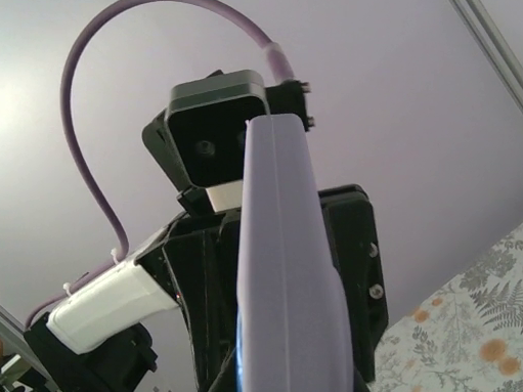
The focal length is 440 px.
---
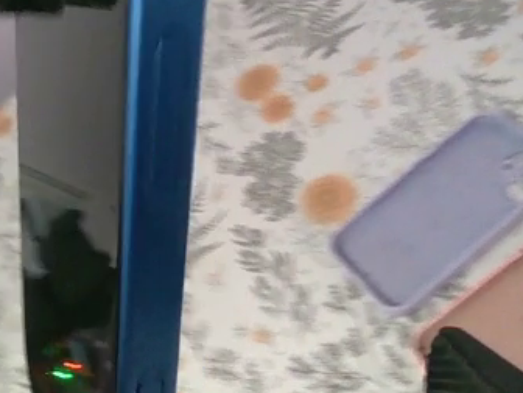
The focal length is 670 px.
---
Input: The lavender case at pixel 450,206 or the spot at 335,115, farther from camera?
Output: spot at 335,115
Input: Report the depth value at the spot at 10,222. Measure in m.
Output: 0.624
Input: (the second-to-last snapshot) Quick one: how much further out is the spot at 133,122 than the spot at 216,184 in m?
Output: 0.575
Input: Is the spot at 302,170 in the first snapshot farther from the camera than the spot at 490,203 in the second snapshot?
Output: No
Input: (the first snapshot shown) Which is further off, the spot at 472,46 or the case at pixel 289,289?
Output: spot at 472,46
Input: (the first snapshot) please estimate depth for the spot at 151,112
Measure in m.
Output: 0.780
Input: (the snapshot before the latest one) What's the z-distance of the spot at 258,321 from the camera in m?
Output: 0.066
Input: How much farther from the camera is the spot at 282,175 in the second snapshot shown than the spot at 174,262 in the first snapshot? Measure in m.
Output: 0.347
